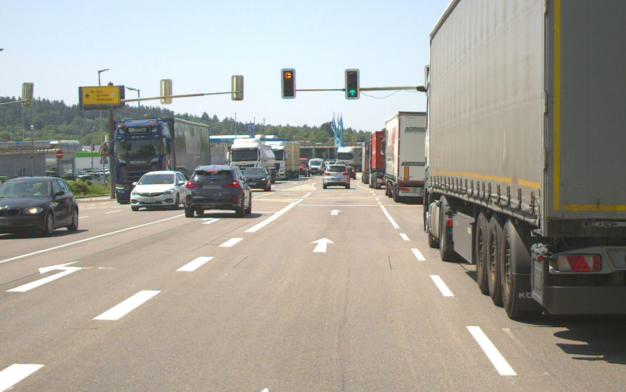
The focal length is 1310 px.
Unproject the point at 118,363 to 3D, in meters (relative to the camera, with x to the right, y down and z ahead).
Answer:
(-1.54, 1.31, 10.38)

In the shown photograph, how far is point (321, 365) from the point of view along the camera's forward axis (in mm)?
10245

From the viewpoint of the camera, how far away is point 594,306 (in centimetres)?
1016

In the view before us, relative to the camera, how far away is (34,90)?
7121 centimetres

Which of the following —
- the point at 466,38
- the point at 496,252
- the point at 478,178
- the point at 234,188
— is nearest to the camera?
the point at 496,252

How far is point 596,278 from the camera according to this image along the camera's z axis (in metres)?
9.85

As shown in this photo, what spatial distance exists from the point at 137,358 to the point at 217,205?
99.2 feet

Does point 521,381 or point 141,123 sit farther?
point 141,123

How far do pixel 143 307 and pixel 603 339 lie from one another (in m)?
5.26

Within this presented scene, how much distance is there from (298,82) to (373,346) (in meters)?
49.0

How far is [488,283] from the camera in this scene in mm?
17554

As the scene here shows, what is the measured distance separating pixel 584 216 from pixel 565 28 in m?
1.45

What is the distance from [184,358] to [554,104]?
11.7ft

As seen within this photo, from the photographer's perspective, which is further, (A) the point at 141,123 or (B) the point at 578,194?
(A) the point at 141,123

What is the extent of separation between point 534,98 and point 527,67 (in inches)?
28.7

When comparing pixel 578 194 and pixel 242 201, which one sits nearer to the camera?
pixel 578 194

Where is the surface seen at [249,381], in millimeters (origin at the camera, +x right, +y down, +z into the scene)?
(-459, 1332, 9488)

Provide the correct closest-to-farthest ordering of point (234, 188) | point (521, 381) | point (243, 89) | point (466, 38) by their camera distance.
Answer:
point (521, 381) → point (466, 38) → point (234, 188) → point (243, 89)

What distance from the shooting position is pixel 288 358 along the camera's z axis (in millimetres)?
10809

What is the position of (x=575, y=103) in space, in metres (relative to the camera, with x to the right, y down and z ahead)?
(2.02, -0.70, 10.04)

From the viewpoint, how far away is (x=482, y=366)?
10285 millimetres

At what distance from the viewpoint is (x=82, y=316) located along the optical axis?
13384 mm

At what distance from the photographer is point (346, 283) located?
686 inches
